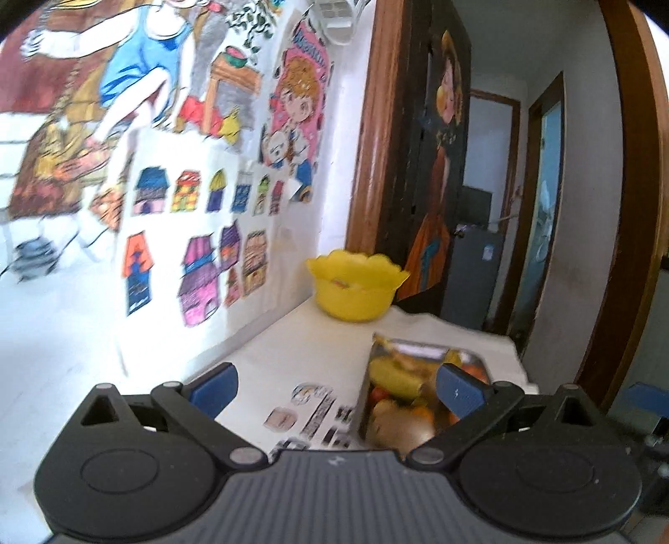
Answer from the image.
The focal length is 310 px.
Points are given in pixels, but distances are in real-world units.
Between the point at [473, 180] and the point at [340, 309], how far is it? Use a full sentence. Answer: A string stretched from the point at [340, 309] to the point at [473, 180] would measure 86.4 inches.
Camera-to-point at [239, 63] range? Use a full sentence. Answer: From the lens, the point at [239, 63] is about 12.3 inches away.
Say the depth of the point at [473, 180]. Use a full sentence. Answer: As far as I can tell, the point at [473, 180] is 89.4 inches from the camera.
